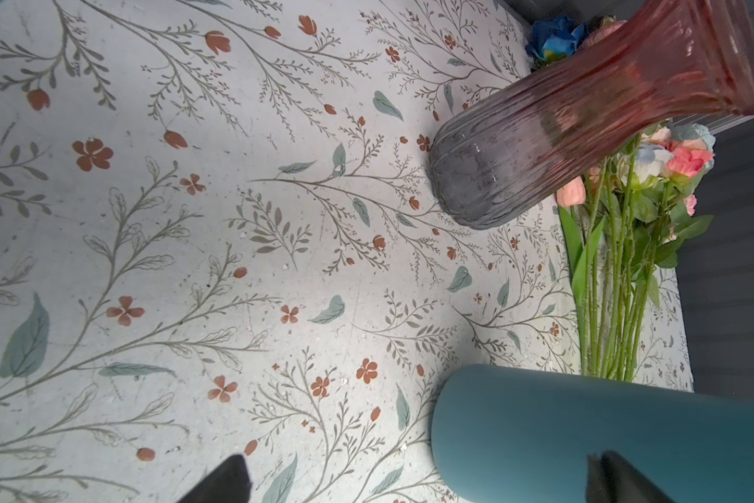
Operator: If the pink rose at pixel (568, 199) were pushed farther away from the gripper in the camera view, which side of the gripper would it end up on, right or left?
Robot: right
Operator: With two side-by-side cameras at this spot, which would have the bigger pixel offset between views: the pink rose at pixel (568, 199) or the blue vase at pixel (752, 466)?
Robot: the blue vase
